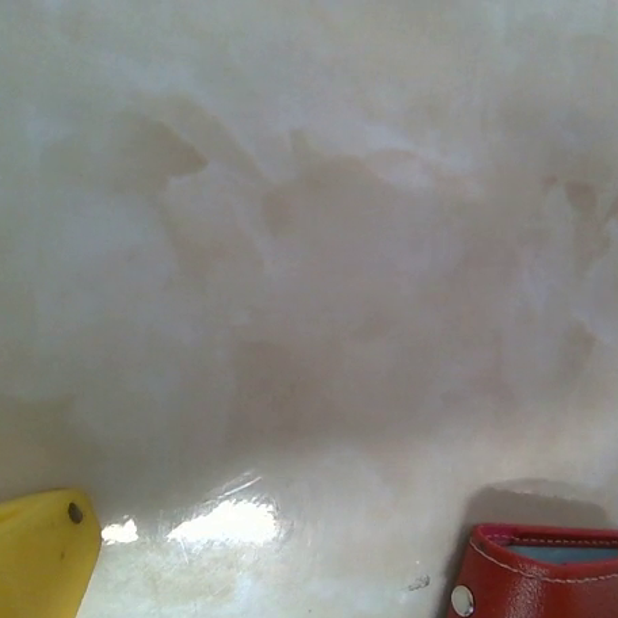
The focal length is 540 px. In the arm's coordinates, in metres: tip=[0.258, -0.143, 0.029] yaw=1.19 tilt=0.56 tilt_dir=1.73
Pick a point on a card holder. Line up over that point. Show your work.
Card holder: pixel (537, 588)
Going straight down, the gripper lands at: (314, 477)
Error right in the picture ≈ 0.044 m
Error up in the picture ≈ -0.027 m
Picture right, in the arm's axes = (cos(yaw), sin(yaw)) = (cos(1.19), sin(1.19)) = (0.372, 0.928)
Picture up, in the arm's axes = (-sin(yaw), cos(yaw)) = (-0.928, 0.372)
Move = error right × picture right + error up × picture up = 0.044 × (0.372, 0.928) + (-0.027) × (-0.928, 0.372) = (0.041, 0.031) m
Goal = tip + move = (0.258, -0.143) + (0.041, 0.031) = (0.299, -0.112) m
Length of the move = √(0.041² + 0.031²) = 0.051 m
Already lined up (within 0.02 m)? 0.051 ≥ 0.02, so no
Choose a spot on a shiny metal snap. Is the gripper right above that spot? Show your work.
Shiny metal snap: pixel (462, 596)
Going straight down, the gripper lands at: (314, 477)
Error right in the picture ≈ 0.033 m
Error up in the picture ≈ -0.034 m
Picture right, in the arm's axes = (cos(yaw), sin(yaw)) = (cos(1.19), sin(1.19)) = (0.372, 0.928)
Picture up, in the arm's axes = (-sin(yaw), cos(yaw)) = (-0.928, 0.372)
Move = error right × picture right + error up × picture up = 0.033 × (0.372, 0.928) + (-0.034) × (-0.928, 0.372) = (0.044, 0.018) m
Goal = tip + move = (0.258, -0.143) + (0.044, 0.018) = (0.302, -0.125) m
Length of the move = √(0.044² + 0.018²) = 0.048 m
Lined up (within 0.02 m)? 0.048 ≥ 0.02, so no
